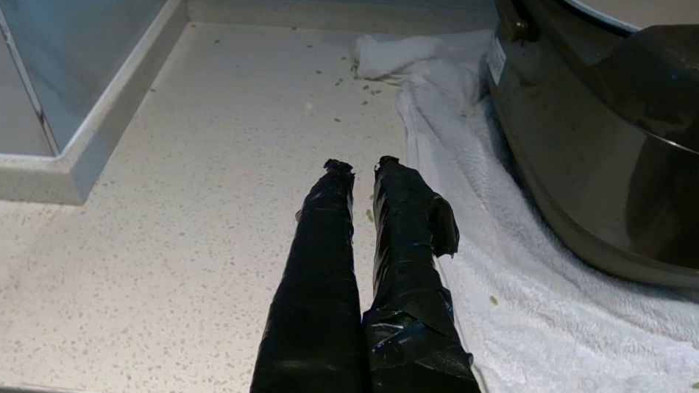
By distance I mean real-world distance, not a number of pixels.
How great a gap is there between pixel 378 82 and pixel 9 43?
40.5 centimetres

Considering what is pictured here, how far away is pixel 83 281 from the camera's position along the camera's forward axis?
359 millimetres

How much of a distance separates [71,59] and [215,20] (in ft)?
1.080

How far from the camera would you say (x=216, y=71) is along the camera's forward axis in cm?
60.8

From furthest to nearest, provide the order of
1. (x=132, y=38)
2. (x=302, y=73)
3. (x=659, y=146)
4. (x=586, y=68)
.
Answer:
(x=302, y=73), (x=132, y=38), (x=586, y=68), (x=659, y=146)

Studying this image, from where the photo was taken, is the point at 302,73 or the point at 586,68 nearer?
the point at 586,68

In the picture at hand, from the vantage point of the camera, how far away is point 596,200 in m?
0.351

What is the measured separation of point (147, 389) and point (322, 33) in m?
0.551

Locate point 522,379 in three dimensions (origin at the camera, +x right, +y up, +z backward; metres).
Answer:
(0.117, -0.125, -0.336)

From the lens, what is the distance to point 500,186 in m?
0.469

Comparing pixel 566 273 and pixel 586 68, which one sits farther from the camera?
pixel 566 273

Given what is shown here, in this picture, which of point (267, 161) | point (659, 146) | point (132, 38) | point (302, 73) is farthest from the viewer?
point (302, 73)

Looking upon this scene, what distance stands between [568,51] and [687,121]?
10.1 centimetres

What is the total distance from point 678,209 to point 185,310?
1.104 ft

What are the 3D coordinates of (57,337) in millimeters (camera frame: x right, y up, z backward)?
(-210, -101, -324)

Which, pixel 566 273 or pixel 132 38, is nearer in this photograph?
pixel 566 273

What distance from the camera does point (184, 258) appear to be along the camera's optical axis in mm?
387

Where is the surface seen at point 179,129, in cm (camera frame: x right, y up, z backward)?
(-18.5, 7.2, -51.2)

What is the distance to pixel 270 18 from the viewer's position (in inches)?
28.03

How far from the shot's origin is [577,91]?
35.4 centimetres

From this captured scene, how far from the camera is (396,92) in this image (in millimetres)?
609

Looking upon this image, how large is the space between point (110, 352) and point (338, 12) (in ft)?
1.857

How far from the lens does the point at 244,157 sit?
0.488m
